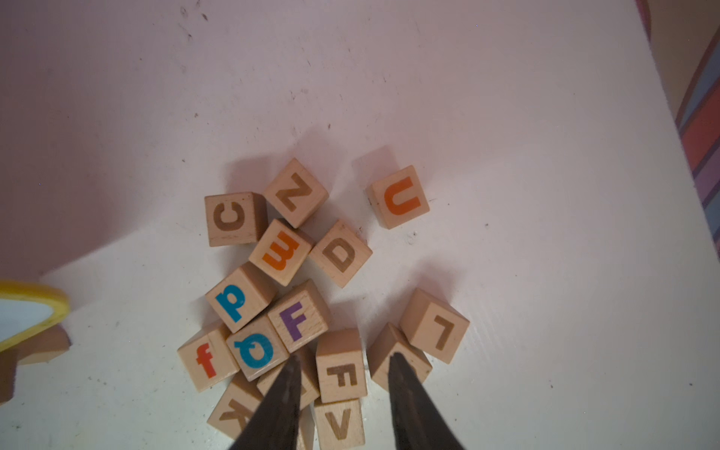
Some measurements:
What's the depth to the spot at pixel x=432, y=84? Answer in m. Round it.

0.19m

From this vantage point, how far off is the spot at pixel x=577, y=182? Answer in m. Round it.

0.19m

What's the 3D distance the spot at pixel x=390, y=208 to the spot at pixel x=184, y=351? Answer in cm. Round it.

15cm

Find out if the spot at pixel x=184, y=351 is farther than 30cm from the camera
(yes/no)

No

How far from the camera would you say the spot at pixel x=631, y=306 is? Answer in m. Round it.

0.20m

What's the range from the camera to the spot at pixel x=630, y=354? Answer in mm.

201mm

